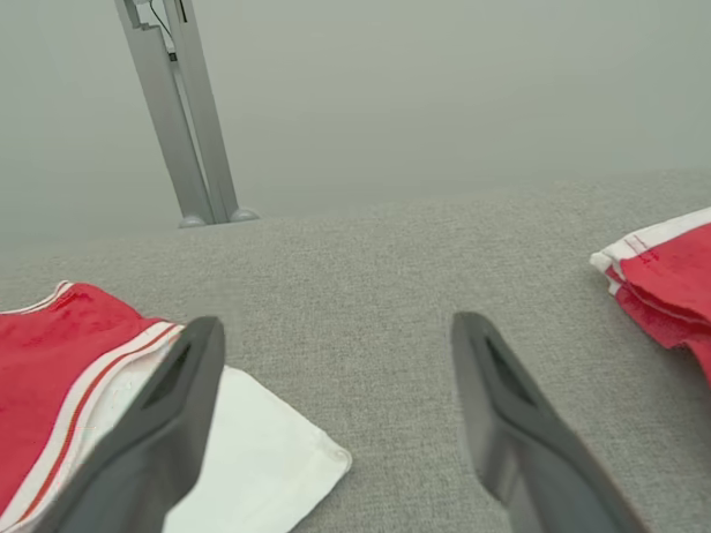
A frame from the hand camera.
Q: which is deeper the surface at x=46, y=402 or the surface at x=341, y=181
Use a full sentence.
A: Between the surface at x=46, y=402 and the surface at x=341, y=181, the object deeper in the scene is the surface at x=341, y=181.
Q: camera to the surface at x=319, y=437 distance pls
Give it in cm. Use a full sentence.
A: The estimated depth of the surface at x=319, y=437 from the camera is 22.6 centimetres.
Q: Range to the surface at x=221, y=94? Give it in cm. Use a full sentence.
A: Relative to the camera, the surface at x=221, y=94 sits at a depth of 64.9 centimetres.
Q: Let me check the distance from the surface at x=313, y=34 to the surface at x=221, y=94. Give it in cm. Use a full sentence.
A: Measured in 3D, the distance from the surface at x=313, y=34 to the surface at x=221, y=94 is 12.3 centimetres.
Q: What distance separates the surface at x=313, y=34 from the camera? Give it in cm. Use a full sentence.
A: Along the camera's viewing axis, the surface at x=313, y=34 is 61.8 centimetres out.
